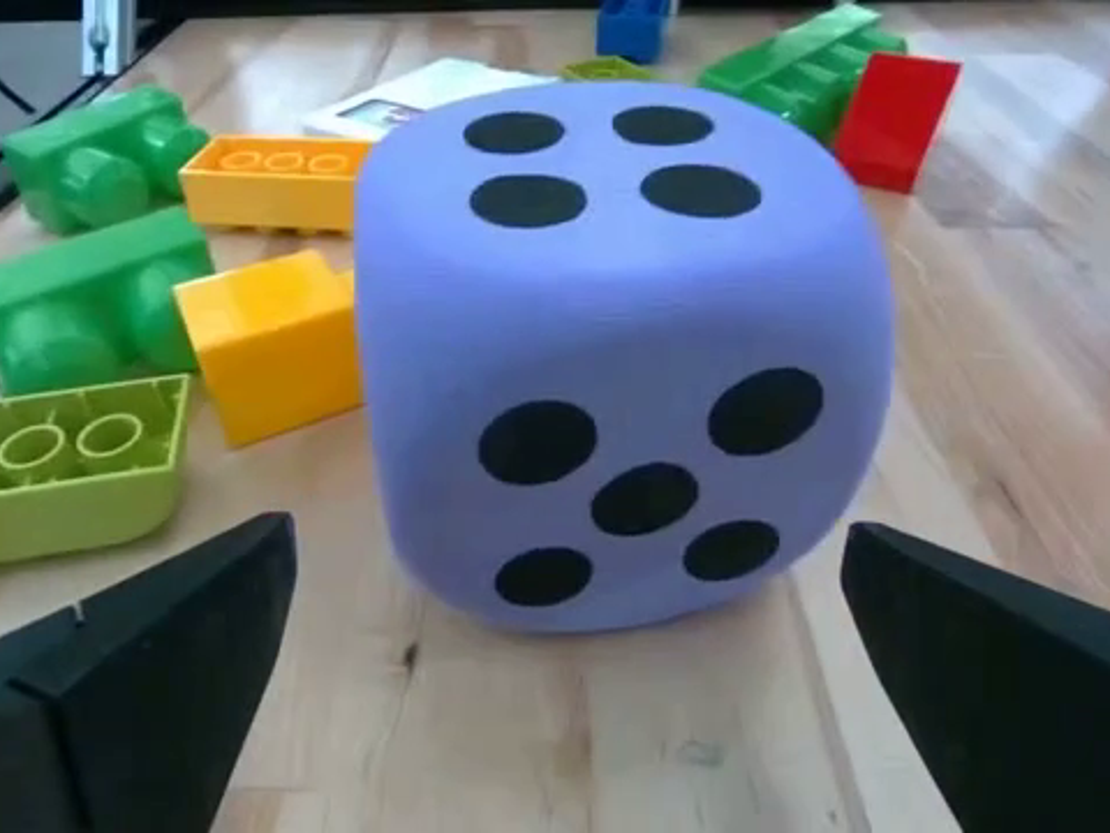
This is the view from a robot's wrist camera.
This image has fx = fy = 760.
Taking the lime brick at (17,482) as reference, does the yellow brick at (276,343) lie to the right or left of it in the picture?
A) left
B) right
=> B
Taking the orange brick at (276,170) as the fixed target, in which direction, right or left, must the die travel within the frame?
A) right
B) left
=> B
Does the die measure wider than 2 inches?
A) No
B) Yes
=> B
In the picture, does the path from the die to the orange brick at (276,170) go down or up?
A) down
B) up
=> B
